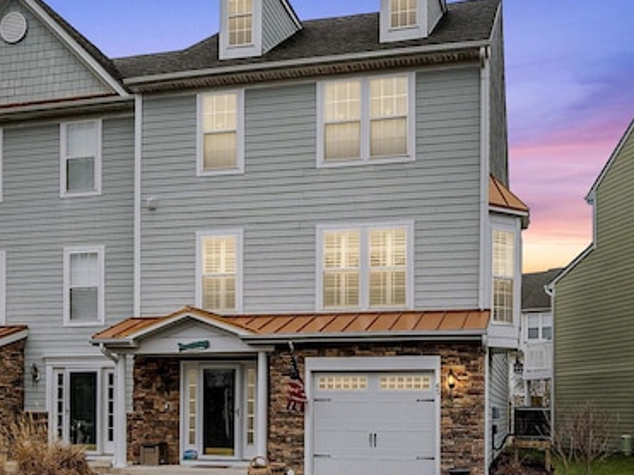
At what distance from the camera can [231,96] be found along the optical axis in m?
19.8

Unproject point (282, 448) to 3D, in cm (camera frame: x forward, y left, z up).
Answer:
(1775, 68, -421)

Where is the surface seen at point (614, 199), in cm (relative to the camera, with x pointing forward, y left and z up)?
(2582, -867, 112)

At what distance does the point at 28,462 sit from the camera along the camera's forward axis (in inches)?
667

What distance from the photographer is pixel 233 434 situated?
19.4 m

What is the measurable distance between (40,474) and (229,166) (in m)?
7.50

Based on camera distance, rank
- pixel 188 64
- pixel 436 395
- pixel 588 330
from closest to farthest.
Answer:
pixel 436 395 < pixel 188 64 < pixel 588 330

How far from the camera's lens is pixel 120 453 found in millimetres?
19016

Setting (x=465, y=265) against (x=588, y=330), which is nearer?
(x=465, y=265)

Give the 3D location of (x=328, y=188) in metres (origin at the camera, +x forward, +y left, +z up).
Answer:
(18.96, -0.26, 1.04)

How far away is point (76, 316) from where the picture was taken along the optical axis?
21.5 m

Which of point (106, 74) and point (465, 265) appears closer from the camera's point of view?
point (465, 265)

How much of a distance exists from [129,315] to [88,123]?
15.7 ft

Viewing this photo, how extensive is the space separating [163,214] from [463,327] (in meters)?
7.50

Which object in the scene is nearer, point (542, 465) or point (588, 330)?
point (542, 465)

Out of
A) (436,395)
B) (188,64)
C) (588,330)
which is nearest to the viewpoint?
(436,395)

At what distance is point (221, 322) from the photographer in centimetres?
1820

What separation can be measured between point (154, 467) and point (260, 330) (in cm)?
379

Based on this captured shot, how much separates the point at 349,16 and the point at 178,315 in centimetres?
928

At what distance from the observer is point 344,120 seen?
18973mm

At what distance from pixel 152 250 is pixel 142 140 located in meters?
2.55

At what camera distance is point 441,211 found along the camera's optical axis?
59.5 ft

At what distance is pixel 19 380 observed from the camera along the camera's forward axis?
21512 millimetres
